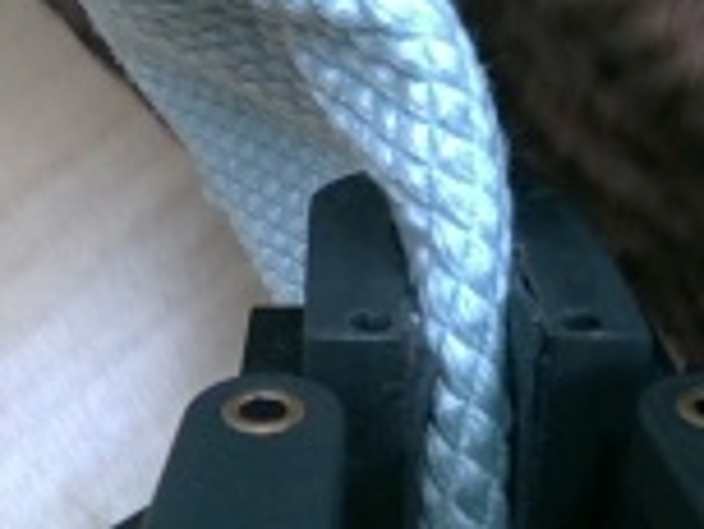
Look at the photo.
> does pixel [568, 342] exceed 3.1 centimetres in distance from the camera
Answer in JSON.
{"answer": true}
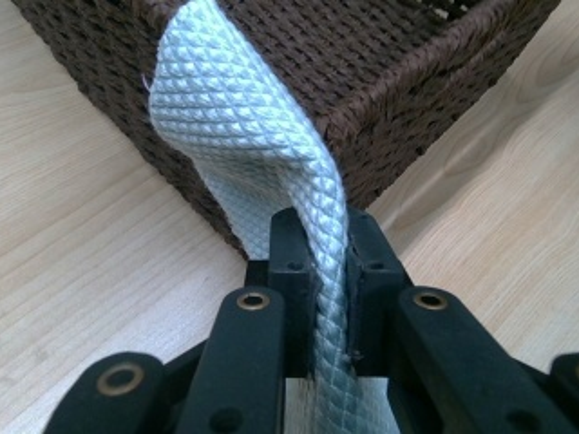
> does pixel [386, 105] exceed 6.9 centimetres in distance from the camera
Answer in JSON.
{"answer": true}
